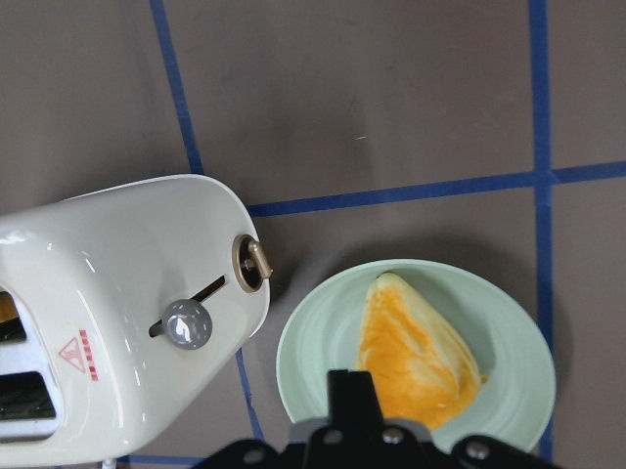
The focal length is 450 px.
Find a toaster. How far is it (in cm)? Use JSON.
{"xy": [135, 283], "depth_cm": 20.7}
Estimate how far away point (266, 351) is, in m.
0.382
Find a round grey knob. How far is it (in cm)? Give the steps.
Location: (188, 326)
Edge pixels: (168, 305), (206, 342)
Size in pixels = sqrt((206 - 168)**2 + (342 - 305)**2) = 53 px
True size ~ 2.4 cm
Depth = focal length * true size / size in pixels = 450 * 2.4 / 53 = 20.4 cm
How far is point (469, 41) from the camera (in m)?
0.276
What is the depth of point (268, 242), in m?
0.350
